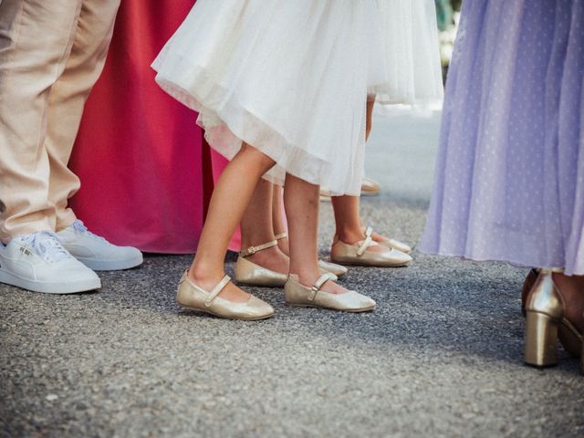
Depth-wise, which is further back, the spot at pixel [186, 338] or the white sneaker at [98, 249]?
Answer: The more distant is the white sneaker at [98, 249].
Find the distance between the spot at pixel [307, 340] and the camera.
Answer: Estimated at 219.1 cm.
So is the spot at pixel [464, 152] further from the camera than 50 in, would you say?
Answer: yep
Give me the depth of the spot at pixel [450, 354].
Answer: Approximately 214.1 cm.
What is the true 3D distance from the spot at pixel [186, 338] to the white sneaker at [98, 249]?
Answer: Roughly 57.0 cm.
